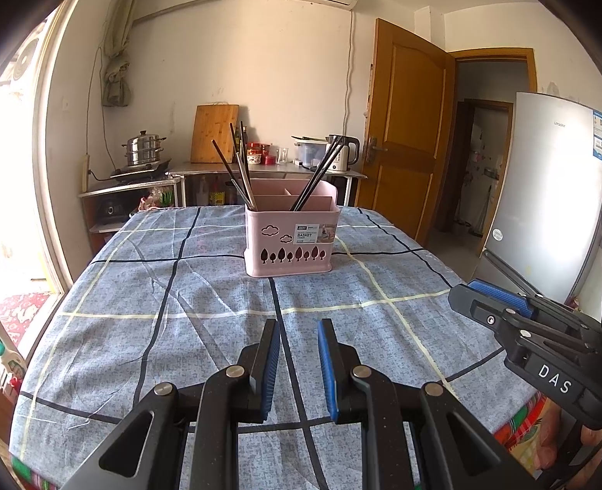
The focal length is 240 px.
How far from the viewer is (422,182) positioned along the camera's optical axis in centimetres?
168.2

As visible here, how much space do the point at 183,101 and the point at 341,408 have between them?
6.239ft

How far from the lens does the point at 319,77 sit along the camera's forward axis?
1.493m

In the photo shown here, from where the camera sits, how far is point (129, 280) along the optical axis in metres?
0.320

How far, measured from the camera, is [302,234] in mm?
371

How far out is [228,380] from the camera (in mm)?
70

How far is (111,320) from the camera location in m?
0.239

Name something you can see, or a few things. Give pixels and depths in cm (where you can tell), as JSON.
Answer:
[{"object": "wooden door", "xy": [404, 140], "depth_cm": 148.5}, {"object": "counter", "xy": [264, 169], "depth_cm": 136.3}, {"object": "fridge", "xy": [551, 195]}, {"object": "kettle", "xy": [344, 149]}, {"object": "steamer pot", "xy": [143, 147], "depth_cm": 114.5}, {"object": "pink utensil basket", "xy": [291, 241], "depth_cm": 37.2}]

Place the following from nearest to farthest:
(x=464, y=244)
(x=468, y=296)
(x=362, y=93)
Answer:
1. (x=468, y=296)
2. (x=362, y=93)
3. (x=464, y=244)

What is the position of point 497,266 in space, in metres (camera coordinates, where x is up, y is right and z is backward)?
(-0.071, 0.851, -0.766)

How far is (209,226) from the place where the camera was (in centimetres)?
54.2

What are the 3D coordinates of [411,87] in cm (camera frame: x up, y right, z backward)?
(115.2, 78.2, -130.6)

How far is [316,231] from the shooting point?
1.232ft

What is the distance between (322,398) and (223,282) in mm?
223

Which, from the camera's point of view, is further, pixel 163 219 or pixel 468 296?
pixel 163 219

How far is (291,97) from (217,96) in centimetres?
53.7

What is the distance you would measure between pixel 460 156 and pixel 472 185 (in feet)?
2.025

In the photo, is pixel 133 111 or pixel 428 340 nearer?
pixel 428 340
